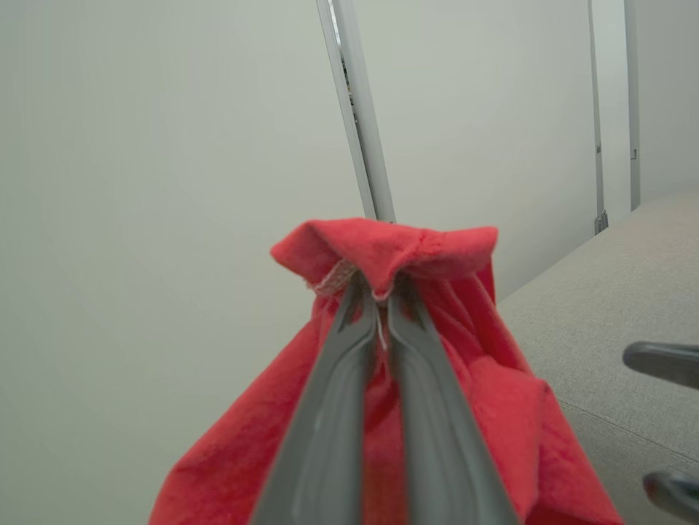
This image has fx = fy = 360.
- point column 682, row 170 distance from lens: 42.2 inches
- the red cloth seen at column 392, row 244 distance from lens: 3.3 inches
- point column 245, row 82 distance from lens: 22.5 inches
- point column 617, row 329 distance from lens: 17.4 inches
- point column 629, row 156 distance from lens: 47.9 inches
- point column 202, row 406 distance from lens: 23.8 inches
